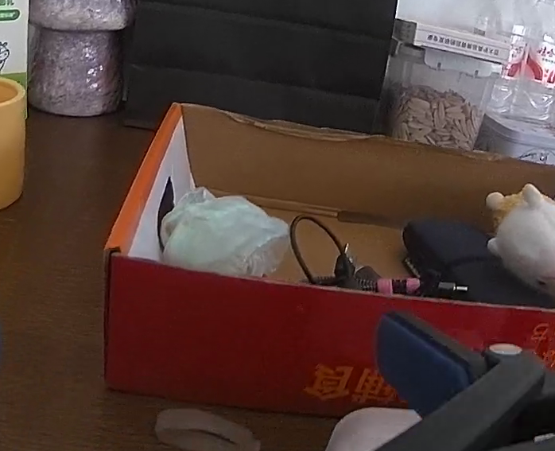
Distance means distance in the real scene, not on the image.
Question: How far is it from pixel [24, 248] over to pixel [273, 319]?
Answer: My estimate is 18.8 centimeters.

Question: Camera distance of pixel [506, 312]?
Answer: I'd say 23.3 centimeters.

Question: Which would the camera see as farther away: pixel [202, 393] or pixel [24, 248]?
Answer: Pixel [24, 248], I'd say.

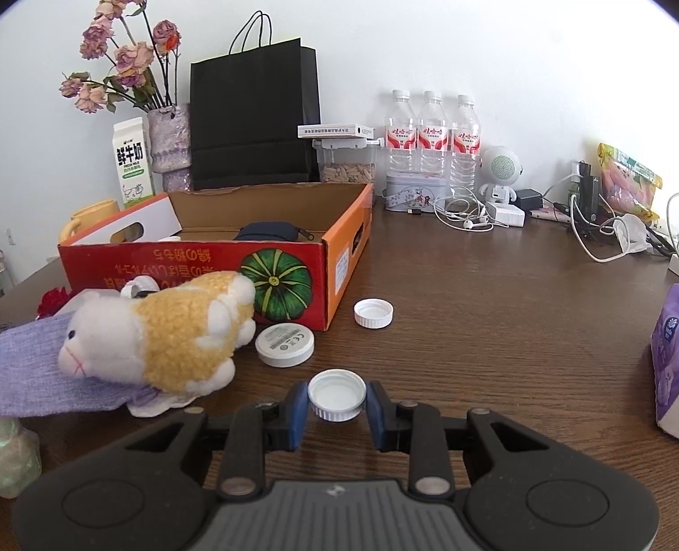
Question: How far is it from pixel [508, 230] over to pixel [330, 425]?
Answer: My estimate is 45.0 centimeters.

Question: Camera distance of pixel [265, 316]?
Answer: I'd say 25.0 centimeters.

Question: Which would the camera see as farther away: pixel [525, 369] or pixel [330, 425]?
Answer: Pixel [525, 369], I'd say.

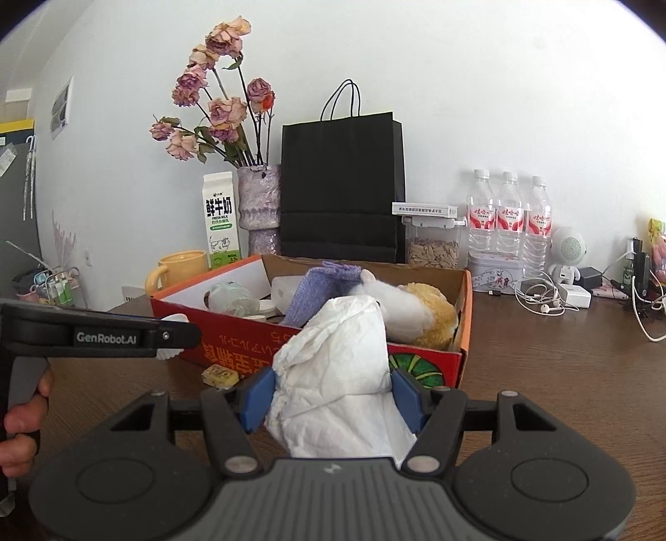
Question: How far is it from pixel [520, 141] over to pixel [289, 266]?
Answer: My estimate is 54.6 centimeters.

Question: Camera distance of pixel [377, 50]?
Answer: I'd say 54.2 centimeters.

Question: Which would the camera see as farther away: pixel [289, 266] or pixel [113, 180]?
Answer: Pixel [113, 180], I'd say.

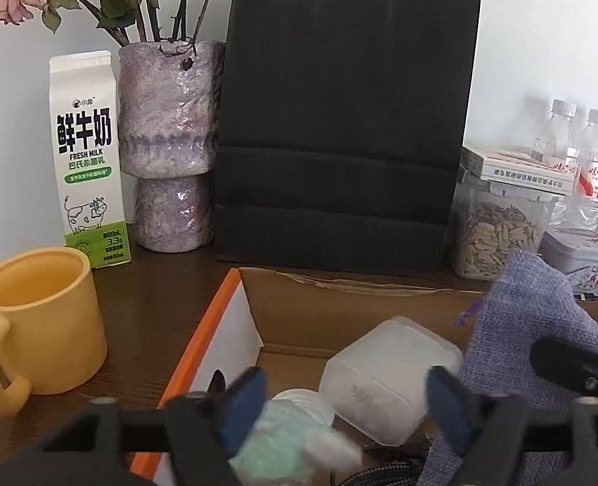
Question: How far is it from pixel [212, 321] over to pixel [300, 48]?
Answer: My estimate is 29.1 centimeters.

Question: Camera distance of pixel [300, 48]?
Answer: I'd say 39.4 centimeters.

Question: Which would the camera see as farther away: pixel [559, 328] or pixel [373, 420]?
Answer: Pixel [373, 420], I'd say.

